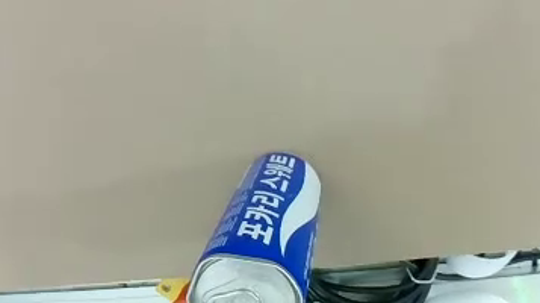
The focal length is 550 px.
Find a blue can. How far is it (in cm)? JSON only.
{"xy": [259, 249], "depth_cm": 22.3}
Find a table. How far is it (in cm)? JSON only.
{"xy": [224, 32], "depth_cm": 29.2}
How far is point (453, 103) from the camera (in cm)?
29.0
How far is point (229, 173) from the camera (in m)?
0.331
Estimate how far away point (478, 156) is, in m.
0.302
